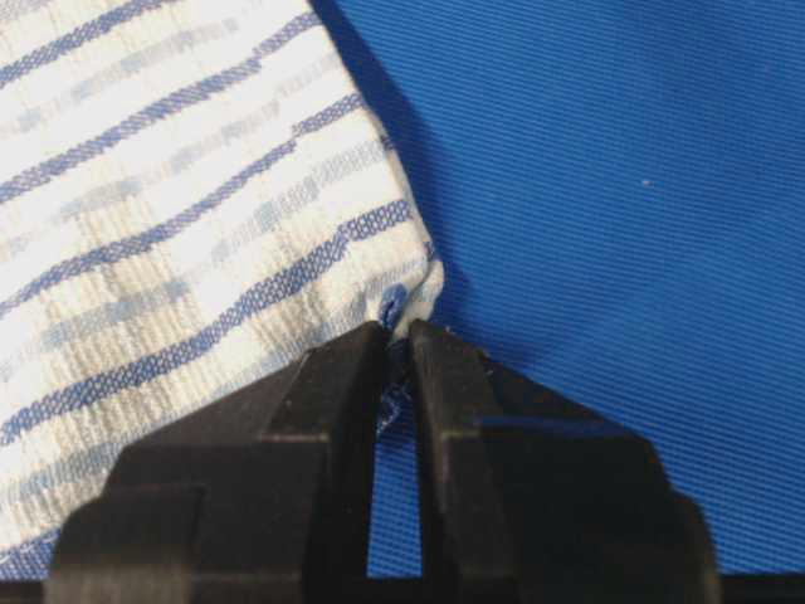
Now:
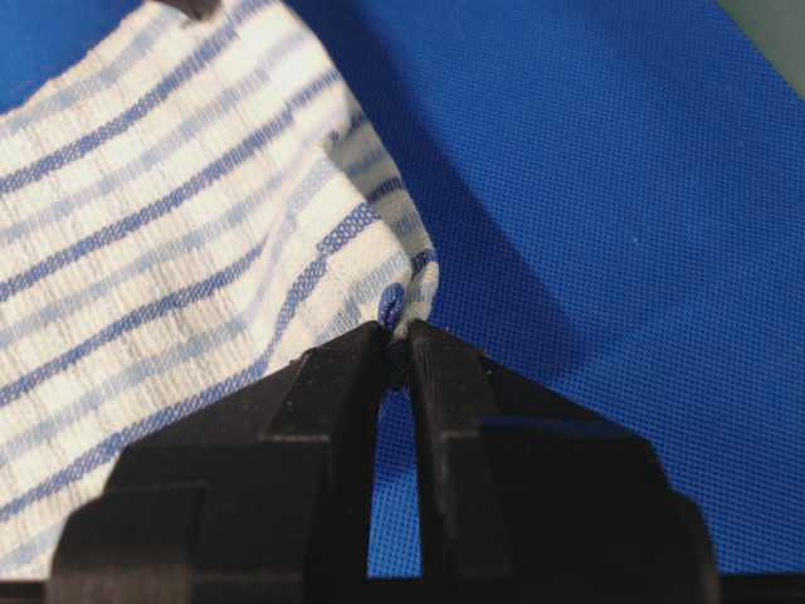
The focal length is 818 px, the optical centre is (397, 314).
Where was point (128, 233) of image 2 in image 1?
[53, 177]
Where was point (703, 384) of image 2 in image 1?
[706, 359]
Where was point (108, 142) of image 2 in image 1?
[33, 73]
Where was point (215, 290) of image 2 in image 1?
[153, 244]
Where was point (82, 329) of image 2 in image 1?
out of view
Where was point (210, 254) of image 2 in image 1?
[149, 204]
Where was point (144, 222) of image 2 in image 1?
[71, 164]
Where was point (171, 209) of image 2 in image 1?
[104, 150]
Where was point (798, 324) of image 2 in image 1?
out of view
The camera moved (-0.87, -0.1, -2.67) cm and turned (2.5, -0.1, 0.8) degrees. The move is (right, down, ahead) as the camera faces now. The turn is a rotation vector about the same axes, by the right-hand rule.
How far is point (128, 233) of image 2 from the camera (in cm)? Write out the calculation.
Match in image 1: (53, 177)
Lens distortion: small
Corrected for the turn = (53, 177) rotated by (-2.5, 0.1, -0.8) degrees = (55, 218)
Disparity in x = 55 - 128 = -73 px
Pixels from centre = 55 - 397 = -342 px
Depth = (focal length * move right - pixels from centre * move ahead) / disparity = (818 * (-0.87) - (-342) * (-2.67)) / (-73) = (-711.66 - 913.14) / (-73) = -1624.8 / (-73) = 22.3 cm
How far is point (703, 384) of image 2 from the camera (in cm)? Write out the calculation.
Match in image 1: (706, 359)
Lens distortion: small
Corrected for the turn = (706, 359) rotated by (-2.5, 0.1, -0.8) degrees = (709, 391)
Disparity in y = 391 - 384 = 7 px, too small to triangulate
Estimated depth ~ 20.3 cm
